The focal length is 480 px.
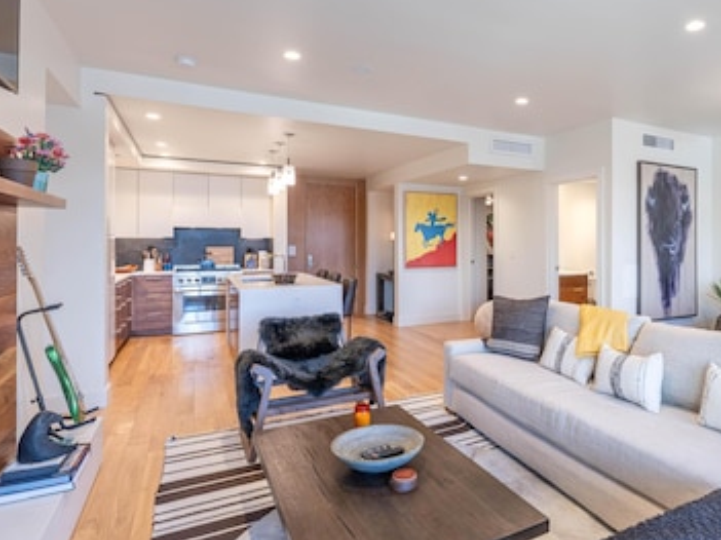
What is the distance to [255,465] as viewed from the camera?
3081mm

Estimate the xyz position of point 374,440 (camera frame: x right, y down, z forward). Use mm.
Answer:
(99, 725, 2171)

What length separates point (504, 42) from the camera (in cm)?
307

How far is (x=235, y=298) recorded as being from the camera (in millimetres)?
5651

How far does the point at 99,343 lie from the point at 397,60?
312 centimetres

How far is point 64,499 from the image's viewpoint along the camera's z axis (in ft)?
7.60

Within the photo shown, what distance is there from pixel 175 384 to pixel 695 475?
170 inches

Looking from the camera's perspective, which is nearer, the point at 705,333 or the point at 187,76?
the point at 705,333

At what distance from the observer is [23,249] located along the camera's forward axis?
3207 millimetres

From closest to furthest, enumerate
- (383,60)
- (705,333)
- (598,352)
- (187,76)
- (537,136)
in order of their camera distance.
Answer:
(705,333), (598,352), (383,60), (187,76), (537,136)

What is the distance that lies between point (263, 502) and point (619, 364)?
1958mm

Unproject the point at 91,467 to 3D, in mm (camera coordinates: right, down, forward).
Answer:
(-1240, 951, 2839)

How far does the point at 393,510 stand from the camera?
5.66 feet

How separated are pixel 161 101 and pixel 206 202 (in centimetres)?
348

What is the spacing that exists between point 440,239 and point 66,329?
193 inches

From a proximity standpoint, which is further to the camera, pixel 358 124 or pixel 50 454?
pixel 358 124

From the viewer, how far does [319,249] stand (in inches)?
342

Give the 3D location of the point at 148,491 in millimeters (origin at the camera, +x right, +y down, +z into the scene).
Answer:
(-1008, 1123, 2901)

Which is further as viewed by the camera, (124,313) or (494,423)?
(124,313)

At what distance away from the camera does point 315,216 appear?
340 inches

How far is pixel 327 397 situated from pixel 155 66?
2843 mm

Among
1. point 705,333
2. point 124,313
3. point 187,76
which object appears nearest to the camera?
point 705,333

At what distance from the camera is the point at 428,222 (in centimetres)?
754
